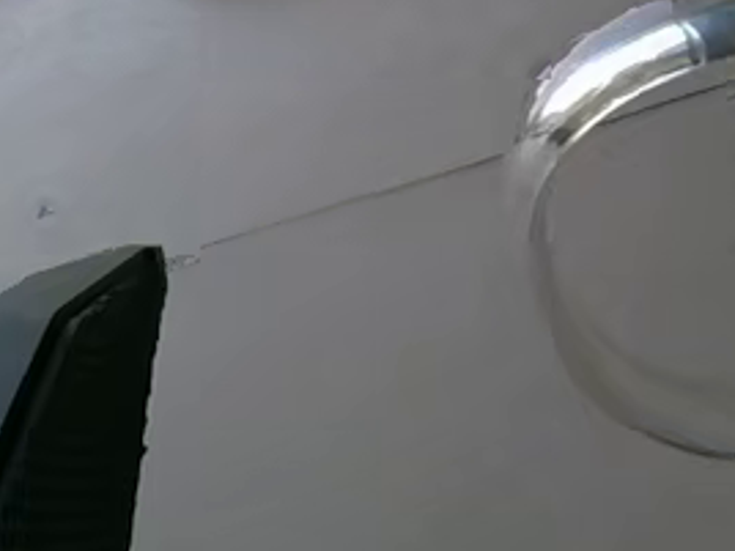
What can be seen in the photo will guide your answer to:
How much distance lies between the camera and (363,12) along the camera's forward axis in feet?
1.158

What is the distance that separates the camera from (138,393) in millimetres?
91

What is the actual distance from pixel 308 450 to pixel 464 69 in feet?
0.436

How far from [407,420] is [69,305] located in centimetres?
12.4

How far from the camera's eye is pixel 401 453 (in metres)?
0.192

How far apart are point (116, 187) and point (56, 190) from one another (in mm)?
27

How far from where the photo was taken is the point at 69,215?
325 mm

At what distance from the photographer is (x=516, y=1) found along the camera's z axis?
0.315 m

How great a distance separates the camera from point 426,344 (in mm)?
213

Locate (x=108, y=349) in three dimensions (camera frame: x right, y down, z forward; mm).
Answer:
(-20, 6, 83)

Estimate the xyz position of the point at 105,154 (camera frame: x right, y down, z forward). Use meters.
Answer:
(-0.084, -0.039, 0.348)

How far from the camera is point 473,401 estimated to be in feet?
0.637

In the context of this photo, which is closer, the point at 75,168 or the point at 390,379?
the point at 390,379

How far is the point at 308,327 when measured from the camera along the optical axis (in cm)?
23.4

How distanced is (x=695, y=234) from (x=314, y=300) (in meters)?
0.084

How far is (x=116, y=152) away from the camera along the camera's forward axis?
346 mm

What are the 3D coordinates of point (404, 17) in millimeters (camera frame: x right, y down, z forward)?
(12, -81, 337)

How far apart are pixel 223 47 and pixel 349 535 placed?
234 millimetres

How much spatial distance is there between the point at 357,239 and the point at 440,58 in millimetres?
78
